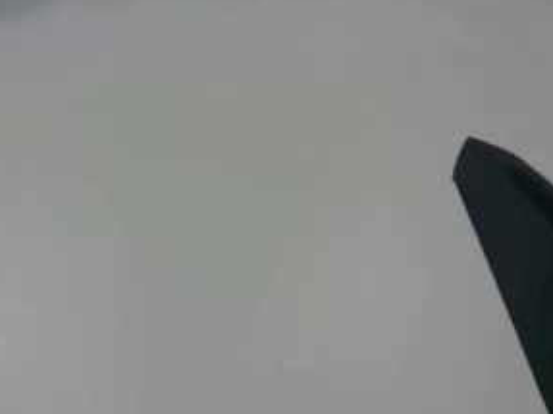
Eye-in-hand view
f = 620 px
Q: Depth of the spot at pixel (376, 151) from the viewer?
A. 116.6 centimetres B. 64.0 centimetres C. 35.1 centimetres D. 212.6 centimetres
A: C
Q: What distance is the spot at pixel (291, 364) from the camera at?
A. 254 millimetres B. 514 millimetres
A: A
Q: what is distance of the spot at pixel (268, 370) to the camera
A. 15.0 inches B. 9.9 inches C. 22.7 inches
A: B
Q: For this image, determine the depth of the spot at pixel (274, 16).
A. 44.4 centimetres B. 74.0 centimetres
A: A
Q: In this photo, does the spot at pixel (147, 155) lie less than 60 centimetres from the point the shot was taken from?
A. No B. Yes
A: B
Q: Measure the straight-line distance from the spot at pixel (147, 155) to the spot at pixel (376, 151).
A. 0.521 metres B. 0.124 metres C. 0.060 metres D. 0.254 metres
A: B
